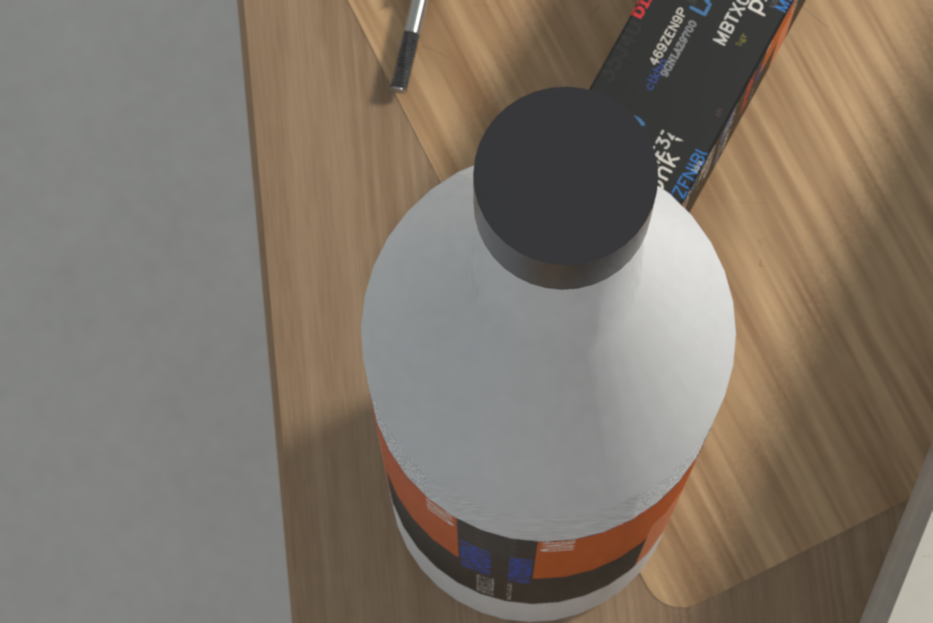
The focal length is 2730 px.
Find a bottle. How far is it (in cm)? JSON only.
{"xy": [545, 360], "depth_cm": 50.2}
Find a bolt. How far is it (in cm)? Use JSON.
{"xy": [409, 46], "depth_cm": 75.5}
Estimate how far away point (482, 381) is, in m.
0.515
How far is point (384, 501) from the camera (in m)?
0.734
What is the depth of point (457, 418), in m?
0.528
